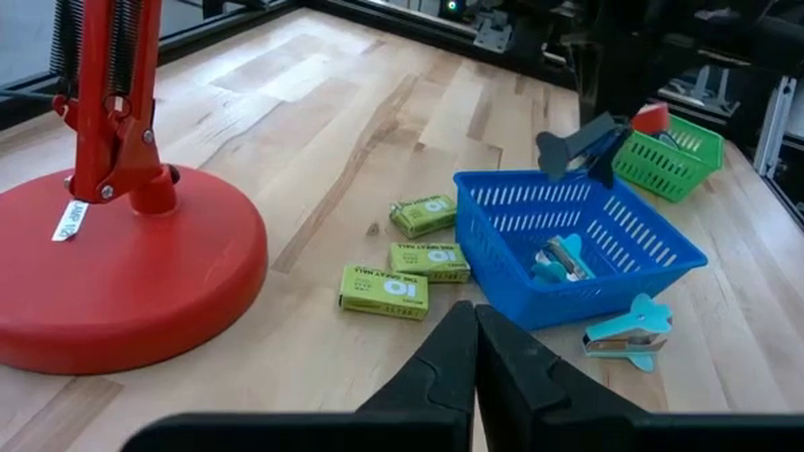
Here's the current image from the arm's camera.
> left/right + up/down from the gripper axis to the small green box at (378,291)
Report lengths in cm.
To line the gripper up with the small green box at (378,291) in its own frame, it should move 4.9 cm to the left and 7.4 cm down.
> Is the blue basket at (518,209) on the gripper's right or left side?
Relative to the end effector, the blue basket at (518,209) falls on the right.
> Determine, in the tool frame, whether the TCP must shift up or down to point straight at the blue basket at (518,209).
For pointing at the blue basket at (518,209), the required vertical shift in gripper coordinates is down.
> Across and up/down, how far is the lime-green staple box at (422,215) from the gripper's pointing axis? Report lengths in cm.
The sideways and vertical offset from the gripper's axis to the lime-green staple box at (422,215) is 2.0 cm to the left and 4.4 cm down.
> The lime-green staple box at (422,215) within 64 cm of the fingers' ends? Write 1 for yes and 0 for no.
1
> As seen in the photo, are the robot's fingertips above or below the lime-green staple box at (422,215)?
The robot's fingertips appear below the lime-green staple box at (422,215) in the photo.
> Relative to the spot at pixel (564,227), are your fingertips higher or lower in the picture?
In the picture, the fingertips appear lower than the spot at pixel (564,227).
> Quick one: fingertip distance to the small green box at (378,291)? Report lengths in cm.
The small green box at (378,291) sits 19.5 cm from the gripper's fingertips.
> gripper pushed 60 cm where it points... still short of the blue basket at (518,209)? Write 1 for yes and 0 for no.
0
